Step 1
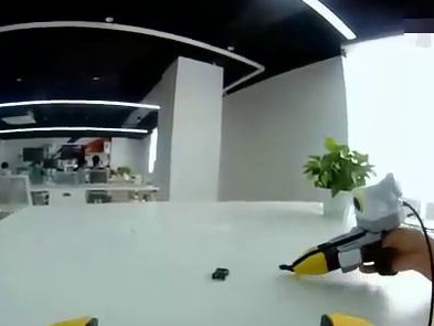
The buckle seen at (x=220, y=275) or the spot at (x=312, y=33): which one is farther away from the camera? the spot at (x=312, y=33)
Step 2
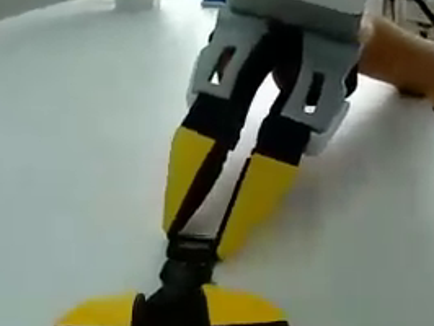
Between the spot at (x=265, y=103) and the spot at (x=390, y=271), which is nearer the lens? the spot at (x=390, y=271)
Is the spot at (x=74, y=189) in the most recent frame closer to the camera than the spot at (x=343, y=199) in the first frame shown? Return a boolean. true
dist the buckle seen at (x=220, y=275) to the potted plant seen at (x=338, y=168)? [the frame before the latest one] 91.0 cm
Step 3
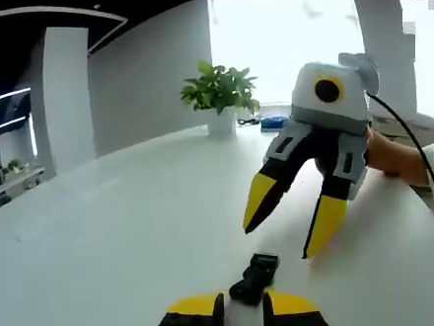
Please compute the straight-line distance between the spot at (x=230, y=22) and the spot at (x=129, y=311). 283.4 cm
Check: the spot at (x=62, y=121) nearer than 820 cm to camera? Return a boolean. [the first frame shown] true
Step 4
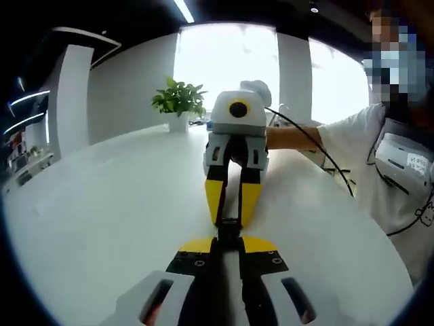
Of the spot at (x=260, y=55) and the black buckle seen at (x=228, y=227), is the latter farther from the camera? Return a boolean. false
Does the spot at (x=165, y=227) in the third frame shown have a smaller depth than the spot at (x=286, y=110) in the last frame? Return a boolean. true
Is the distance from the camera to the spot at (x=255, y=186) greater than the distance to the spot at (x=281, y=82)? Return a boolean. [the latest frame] false
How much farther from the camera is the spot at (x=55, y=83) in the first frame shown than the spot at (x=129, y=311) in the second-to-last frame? 346.8 cm
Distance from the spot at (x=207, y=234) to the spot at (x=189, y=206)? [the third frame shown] 7.7 cm
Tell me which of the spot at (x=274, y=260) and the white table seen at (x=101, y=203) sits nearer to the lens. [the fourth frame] the spot at (x=274, y=260)
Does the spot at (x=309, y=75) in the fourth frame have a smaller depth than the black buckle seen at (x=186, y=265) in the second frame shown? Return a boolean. false
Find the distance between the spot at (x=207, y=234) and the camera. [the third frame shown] 20.4 cm
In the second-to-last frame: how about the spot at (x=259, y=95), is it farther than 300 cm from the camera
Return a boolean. false
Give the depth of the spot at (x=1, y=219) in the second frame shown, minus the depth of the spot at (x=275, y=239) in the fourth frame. 3.9 cm
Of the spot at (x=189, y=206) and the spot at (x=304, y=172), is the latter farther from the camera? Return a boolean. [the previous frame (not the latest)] true
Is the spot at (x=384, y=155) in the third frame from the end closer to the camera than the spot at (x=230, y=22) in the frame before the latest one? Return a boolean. true
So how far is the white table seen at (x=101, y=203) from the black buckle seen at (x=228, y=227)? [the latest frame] 19.5 cm
